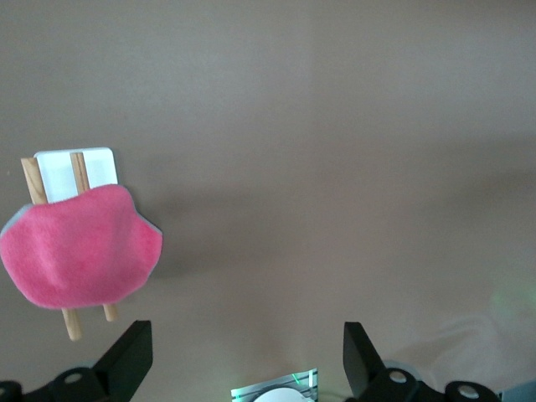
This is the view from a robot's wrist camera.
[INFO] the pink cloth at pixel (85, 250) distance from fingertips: 0.33 metres
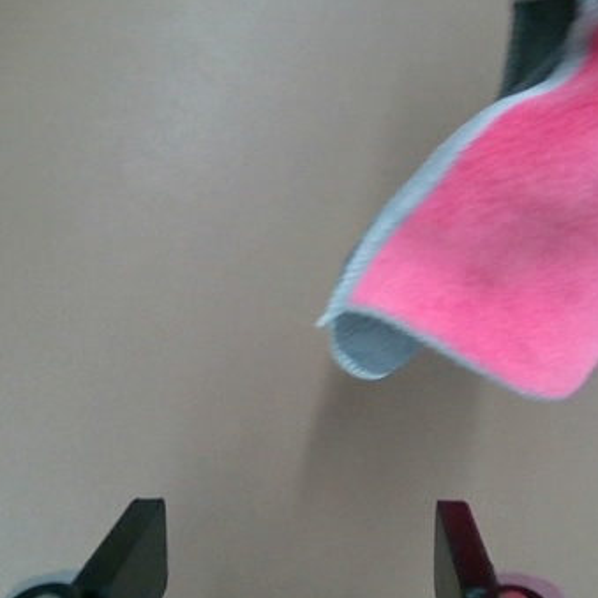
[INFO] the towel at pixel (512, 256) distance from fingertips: 0.09 metres
